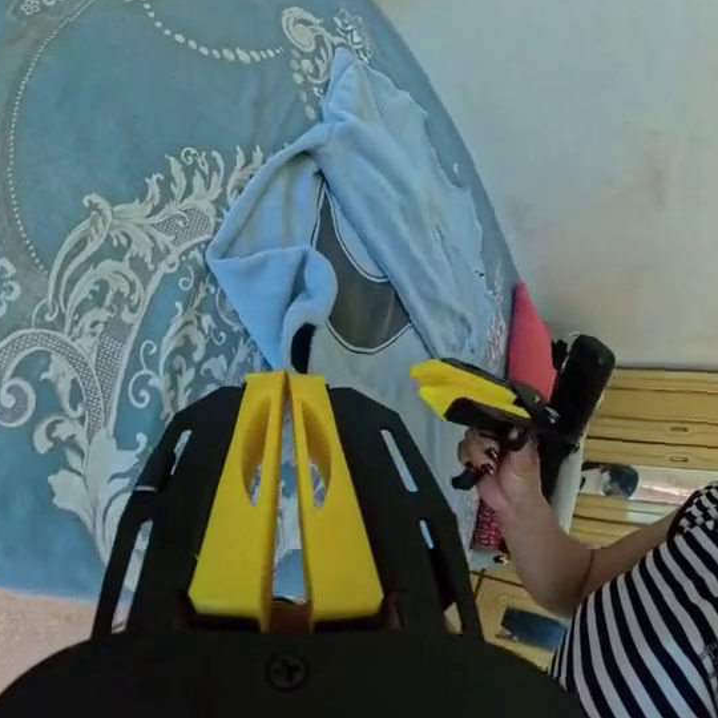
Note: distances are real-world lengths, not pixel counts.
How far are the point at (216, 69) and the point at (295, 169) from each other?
A straight line from the point at (216, 69) to the point at (295, 169) would be 14.3 centimeters long.
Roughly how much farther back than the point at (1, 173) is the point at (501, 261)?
Taking the point at (1, 173) as the reference, the point at (501, 261) is farther away by 104.3 centimeters.
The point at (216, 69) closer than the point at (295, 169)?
yes
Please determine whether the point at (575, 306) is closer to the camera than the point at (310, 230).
no
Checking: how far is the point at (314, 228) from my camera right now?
The point at (314, 228) sits 42.5 centimeters from the camera.
